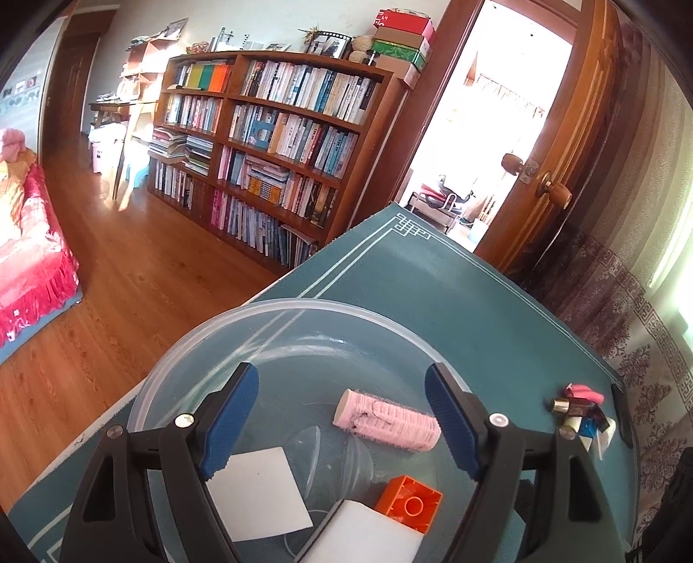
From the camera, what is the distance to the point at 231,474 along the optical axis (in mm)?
96

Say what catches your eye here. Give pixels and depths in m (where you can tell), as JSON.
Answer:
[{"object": "pink hair roller", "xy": [386, 420], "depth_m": 0.149}, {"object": "tall bookcase", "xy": [269, 143], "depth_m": 1.088}, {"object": "orange brick", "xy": [409, 503], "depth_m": 0.116}, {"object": "open wooden door", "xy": [559, 143]}, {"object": "clear plastic bowl", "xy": [277, 316]}]

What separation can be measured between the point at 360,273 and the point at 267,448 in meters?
0.210

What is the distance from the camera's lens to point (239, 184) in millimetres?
1274

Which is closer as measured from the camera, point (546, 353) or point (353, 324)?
point (353, 324)

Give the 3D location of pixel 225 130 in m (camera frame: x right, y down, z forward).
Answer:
(-0.619, -0.884, 1.120)

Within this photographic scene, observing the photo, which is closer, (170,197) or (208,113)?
(208,113)

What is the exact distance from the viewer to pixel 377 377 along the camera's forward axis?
19.6cm

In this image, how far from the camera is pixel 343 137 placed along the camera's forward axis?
957 mm

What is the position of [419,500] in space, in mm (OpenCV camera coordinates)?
(46, 119, 116)

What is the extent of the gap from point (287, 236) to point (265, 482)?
1275 mm

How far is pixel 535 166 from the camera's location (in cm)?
37.4

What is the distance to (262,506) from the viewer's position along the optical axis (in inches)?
3.52

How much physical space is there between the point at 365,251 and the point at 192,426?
29.8cm

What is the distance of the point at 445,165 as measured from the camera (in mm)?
2735

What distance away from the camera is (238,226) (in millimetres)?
1386

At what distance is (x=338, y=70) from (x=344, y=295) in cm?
108.5

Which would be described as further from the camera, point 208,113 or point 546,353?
point 208,113
